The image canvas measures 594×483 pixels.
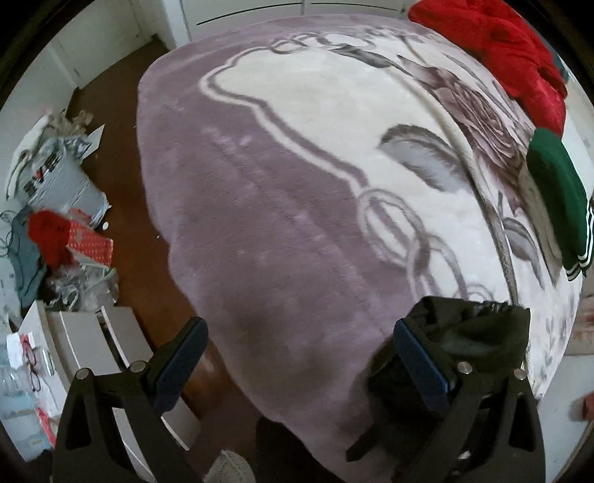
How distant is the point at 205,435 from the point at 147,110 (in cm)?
93.1

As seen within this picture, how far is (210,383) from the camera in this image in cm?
62.4

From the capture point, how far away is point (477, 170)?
0.998 ft

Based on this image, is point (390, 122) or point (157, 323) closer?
point (390, 122)

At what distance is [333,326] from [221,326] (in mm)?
123

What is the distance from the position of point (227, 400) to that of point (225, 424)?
103 mm

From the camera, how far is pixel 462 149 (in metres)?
0.297

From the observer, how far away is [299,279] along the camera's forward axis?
24.7cm

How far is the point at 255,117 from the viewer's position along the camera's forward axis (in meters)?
0.279

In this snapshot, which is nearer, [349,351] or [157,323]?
[349,351]

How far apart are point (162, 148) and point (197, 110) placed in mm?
82

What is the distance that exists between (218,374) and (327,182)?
66.1 centimetres

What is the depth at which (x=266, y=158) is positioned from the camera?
26.4 cm

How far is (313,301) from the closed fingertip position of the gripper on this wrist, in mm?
115

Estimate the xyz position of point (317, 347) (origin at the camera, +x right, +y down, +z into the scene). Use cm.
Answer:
(2.0, 9.9, 23.2)

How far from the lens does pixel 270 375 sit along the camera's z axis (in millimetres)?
224

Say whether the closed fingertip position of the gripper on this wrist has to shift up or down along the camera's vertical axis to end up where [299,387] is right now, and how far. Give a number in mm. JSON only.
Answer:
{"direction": "down", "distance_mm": 110}

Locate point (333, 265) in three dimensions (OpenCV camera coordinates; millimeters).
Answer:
(38, 12, 253)

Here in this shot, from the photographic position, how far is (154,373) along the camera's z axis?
63mm

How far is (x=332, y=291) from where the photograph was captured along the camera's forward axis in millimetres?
247

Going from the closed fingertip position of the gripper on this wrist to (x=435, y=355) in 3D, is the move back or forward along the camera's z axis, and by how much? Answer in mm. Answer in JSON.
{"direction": "back", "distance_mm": 57}

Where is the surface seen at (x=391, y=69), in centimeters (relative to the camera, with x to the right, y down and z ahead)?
(19.2, -38.5, 33.4)

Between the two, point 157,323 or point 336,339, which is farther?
point 157,323

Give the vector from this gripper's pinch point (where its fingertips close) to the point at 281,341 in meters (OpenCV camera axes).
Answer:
(-0.018, 0.057, 0.101)

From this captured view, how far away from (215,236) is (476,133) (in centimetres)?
53.3
